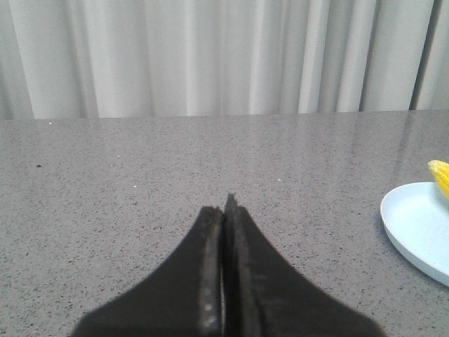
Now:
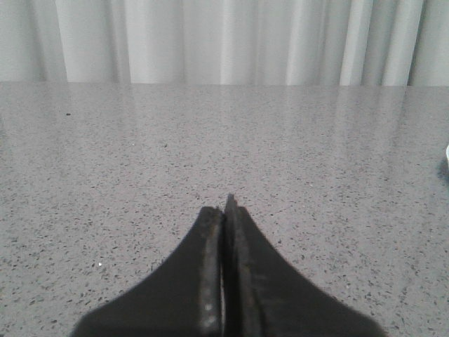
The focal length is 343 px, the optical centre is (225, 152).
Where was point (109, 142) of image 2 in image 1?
[81, 200]
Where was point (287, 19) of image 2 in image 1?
[247, 54]
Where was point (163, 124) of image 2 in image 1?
[133, 174]
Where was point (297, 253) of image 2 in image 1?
hidden
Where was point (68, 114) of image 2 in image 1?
[38, 164]
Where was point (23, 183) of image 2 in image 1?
[3, 260]
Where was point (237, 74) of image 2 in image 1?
[202, 105]
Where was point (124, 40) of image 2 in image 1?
[90, 76]
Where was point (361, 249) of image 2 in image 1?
hidden
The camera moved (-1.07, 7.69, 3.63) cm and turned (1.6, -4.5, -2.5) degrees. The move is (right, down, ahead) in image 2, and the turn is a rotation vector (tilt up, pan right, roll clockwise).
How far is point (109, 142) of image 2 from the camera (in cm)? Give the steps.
Same point in image 1: (81, 200)
Lens distortion: small
Corrected for the turn = (81, 200) rotated by (-1.6, 4.5, 2.5) degrees = (109, 203)
Disparity in y = 203 - 142 = 61 px
Pixels from centre = 203 - 152 = 51 px
Depth = (focal length * move down - pixels from centre * move ahead) / disparity = (343 * 7.69 - 51 * 3.63) / 61 = (2637.67 - 185.13) / 61 = 2452.54 / 61 = 40.2 cm
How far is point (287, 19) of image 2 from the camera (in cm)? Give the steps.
Same point in image 1: (247, 54)
Lens distortion: small
Corrected for the turn = (247, 54) rotated by (-1.6, 4.5, 2.5) degrees = (278, 65)
Disparity in y = 65 - 19 = 46 px
Pixels from centre = 65 - 152 = -87 px
Depth = (focal length * move down - pixels from centre * move ahead) / disparity = (343 * 7.69 - (-87) * 3.63) / 46 = (2637.67 - (-315.81)) / 46 = 2953.48 / 46 = 64.2 cm
